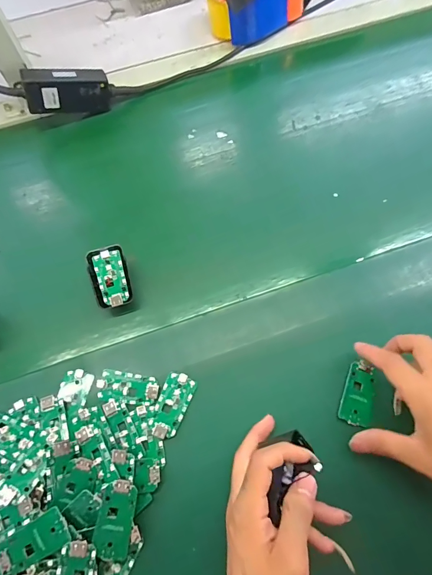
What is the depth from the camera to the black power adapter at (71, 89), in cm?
51.0
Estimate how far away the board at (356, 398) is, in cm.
35.7
